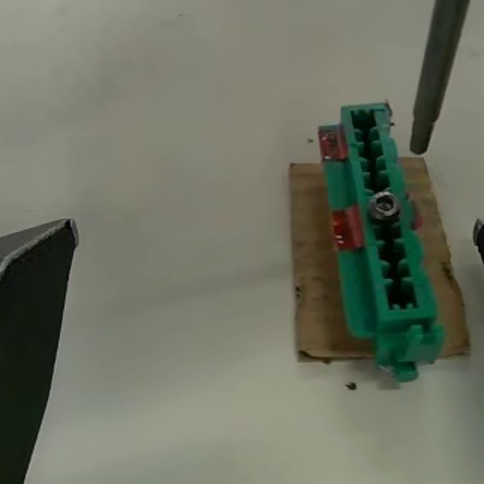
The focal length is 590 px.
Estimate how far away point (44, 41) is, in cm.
14.7
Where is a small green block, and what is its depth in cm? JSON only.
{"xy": [387, 239], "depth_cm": 9.2}
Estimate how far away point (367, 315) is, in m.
0.09
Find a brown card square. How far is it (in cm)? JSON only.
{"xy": [316, 292], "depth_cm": 9.8}
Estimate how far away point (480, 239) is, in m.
0.10
